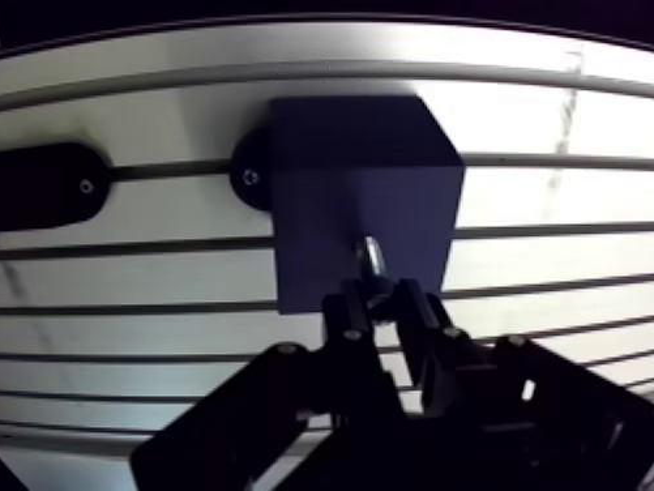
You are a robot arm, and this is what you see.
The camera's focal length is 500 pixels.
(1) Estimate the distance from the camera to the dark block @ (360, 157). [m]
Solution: 0.190
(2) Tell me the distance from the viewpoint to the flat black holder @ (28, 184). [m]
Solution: 0.232
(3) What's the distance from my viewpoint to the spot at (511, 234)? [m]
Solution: 0.302
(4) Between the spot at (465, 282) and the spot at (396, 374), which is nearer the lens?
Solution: spot at (465, 282)
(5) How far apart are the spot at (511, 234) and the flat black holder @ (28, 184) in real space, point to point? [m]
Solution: 0.285
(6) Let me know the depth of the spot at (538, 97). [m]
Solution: 0.245
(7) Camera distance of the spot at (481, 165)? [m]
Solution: 0.270
